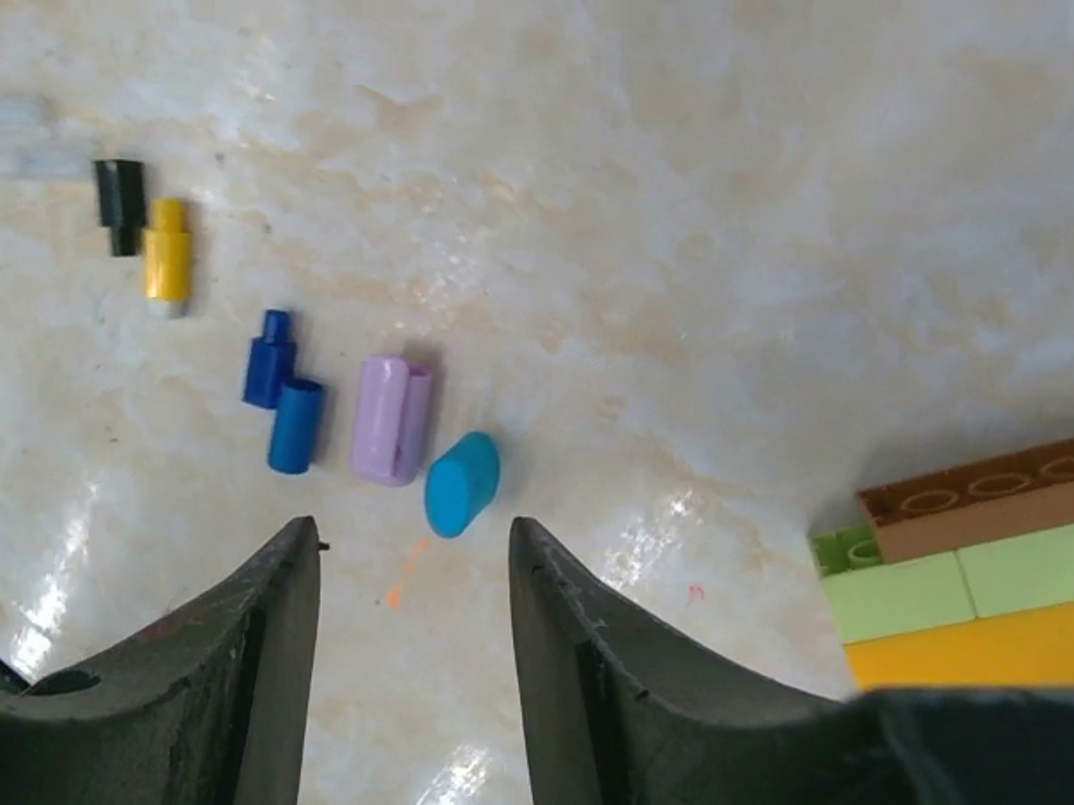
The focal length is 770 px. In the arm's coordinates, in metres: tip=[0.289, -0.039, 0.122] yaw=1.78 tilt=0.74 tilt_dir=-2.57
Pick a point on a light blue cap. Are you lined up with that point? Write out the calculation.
Light blue cap: at (462, 483)
Spot straight below the gripper: (522, 433)
Error right in the image ≈ -0.012 m
Error up in the image ≈ -0.011 m
Image right, in the arm's axes = (cos(yaw), sin(yaw)) = (cos(1.78), sin(1.78)) = (-0.208, 0.978)
Image up, in the arm's axes = (-sin(yaw), cos(yaw)) = (-0.978, -0.208)
Move = error right * image right + error up * image up = -0.012 * (-0.208, 0.978) + (-0.011) * (-0.978, -0.208) = (0.013, -0.009) m
Goal = tip + move = (0.289, -0.039) + (0.013, -0.009) = (0.302, -0.048) m
Length of the move = sqrt(0.013^2 + (-0.009)^2) = 0.016 m
Lined up (within 0.02 m)? 0.016 < 0.02, so yes
